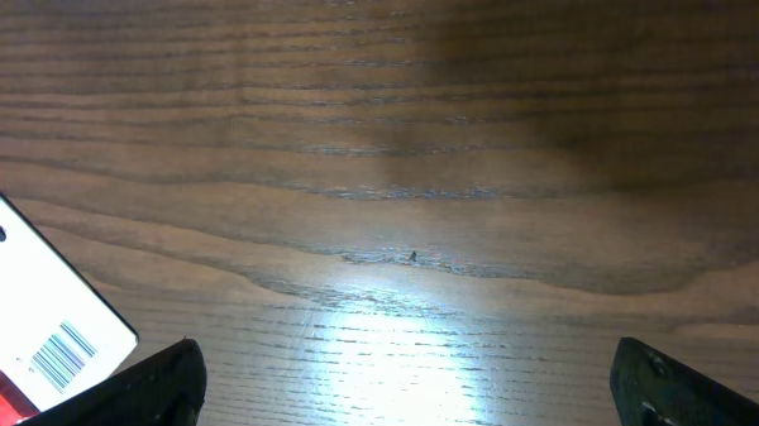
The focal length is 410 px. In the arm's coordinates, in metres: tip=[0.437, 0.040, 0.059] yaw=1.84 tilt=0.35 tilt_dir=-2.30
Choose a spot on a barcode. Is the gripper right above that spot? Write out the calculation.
Barcode: at (60, 359)
Spot straight below the gripper: (435, 290)
Gap right in the image: about -0.185 m
Gap up in the image: about -0.046 m
Image right, in the arm's axes = (cos(yaw), sin(yaw)) = (cos(1.84), sin(1.84)) = (-0.266, 0.964)
Image up, in the arm's axes = (-sin(yaw), cos(yaw)) = (-0.964, -0.266)
Move = gap right * image right + gap up * image up = -0.185 * (-0.266, 0.964) + (-0.046) * (-0.964, -0.266) = (0.094, -0.166) m
Target = tip + move = (0.437, 0.040) + (0.094, -0.166) = (0.531, -0.126) m
Distance to move = sqrt(0.094^2 + (-0.166)^2) = 0.191 m
Lined up (within 0.02 m)? 0.191 >= 0.02, so no
